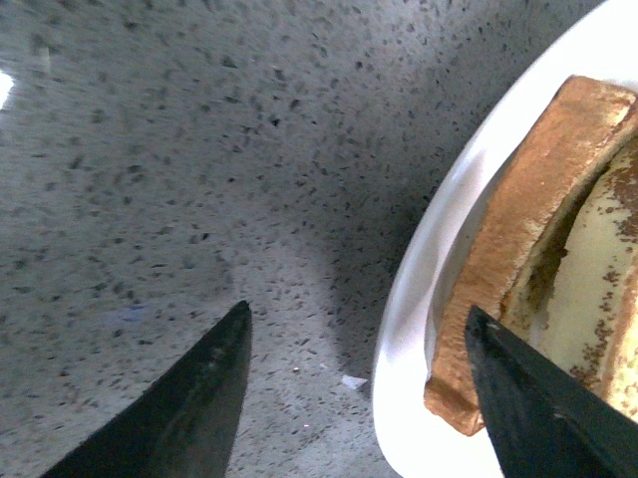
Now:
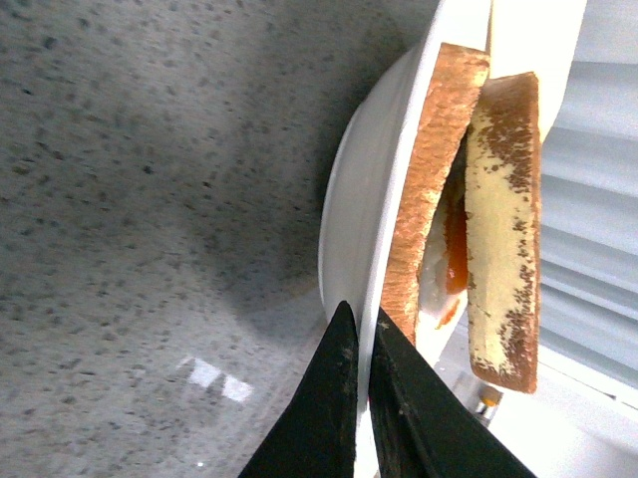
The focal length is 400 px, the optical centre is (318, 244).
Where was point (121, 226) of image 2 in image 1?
[358, 232]
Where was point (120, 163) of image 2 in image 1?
[366, 178]
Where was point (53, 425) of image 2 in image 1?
[286, 389]
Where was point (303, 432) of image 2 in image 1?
on the gripper
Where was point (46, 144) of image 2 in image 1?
[319, 163]
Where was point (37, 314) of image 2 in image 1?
[291, 298]
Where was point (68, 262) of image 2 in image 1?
[318, 258]
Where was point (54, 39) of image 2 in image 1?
[338, 79]
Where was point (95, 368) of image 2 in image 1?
[320, 349]
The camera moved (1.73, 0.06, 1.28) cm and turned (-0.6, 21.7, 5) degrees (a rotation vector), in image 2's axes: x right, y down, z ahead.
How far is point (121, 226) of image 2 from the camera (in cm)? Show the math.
In image 1: (358, 232)
Lens distortion: small
With the camera's turn undone = (358, 232) rotated by (0.6, -21.7, -5) degrees = (202, 231)
Disparity in x = 202 − 121 = 81 px
Pixels from centre = 202 − 318 = -116 px
Depth = (focal length × move right − pixels from centre × move ahead) ÷ disparity = (400 × 1.73 − (-116) × 1.28) ÷ 81 = (692 − (-148.48)) ÷ 81 = 840.48 ÷ 81 = 10.4 cm
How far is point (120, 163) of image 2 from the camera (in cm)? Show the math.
In image 1: (366, 178)
Lens distortion: small
With the camera's turn undone = (366, 178) rotated by (0.6, -21.7, -5) degrees = (206, 174)
Disparity in x = 206 − 120 = 86 px
Pixels from centre = 206 − 318 = -112 px
Depth = (focal length × move right − pixels from centre × move ahead) ÷ disparity = (400 × 1.73 − (-112) × 1.28) ÷ 86 = (692 − (-143.36)) ÷ 86 = 835.36 ÷ 86 = 9.7 cm
